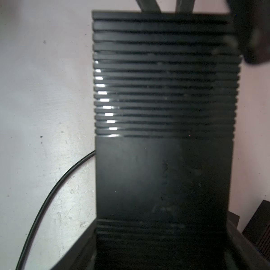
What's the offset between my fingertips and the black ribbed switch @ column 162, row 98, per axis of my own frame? 0.3 cm right, 7.0 cm up, 0.6 cm forward
